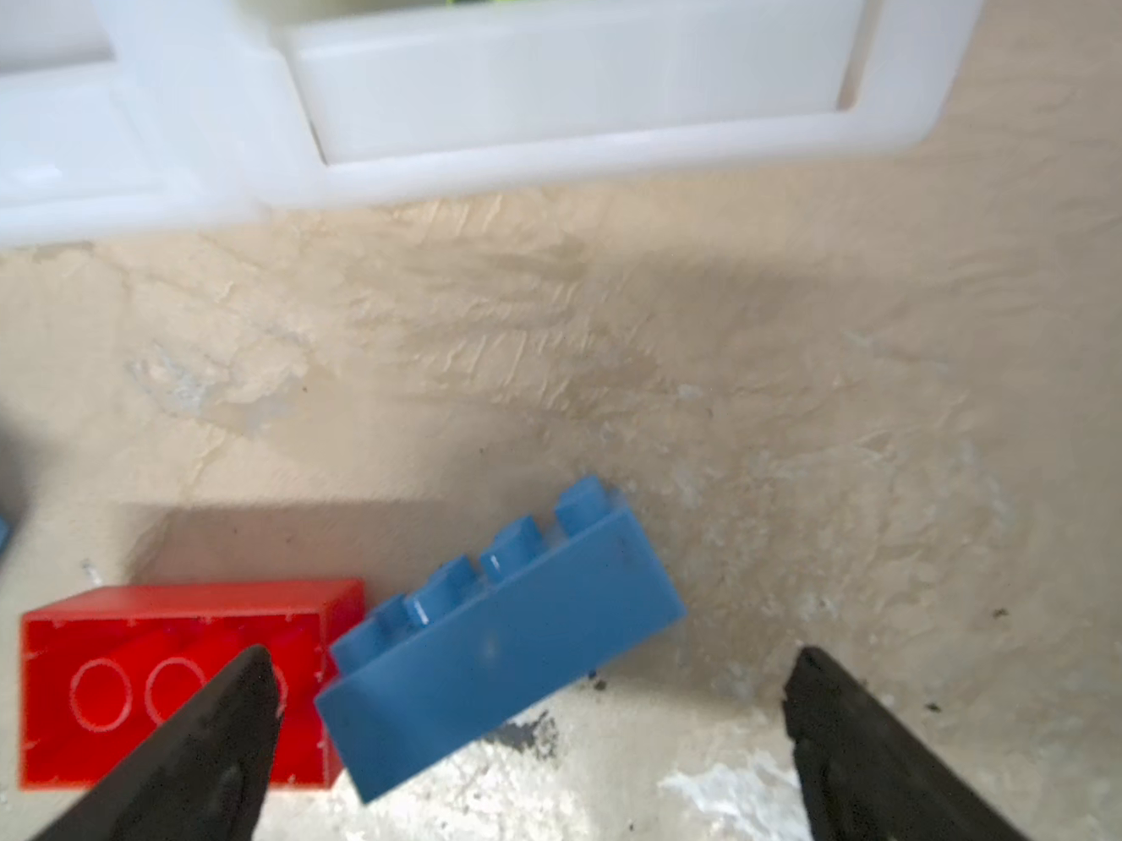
Dragging a cursor across the photo from the left edge to the right edge, which would it pass first, the blue lego near (471,647) or the red lego near (122,650)?
[A] the blue lego
[B] the red lego
Answer:
[B]
Scanning this image left to right, as in English, would you reach the red lego near (122,650) after or before the centre?
[A] after
[B] before
Answer:
[B]
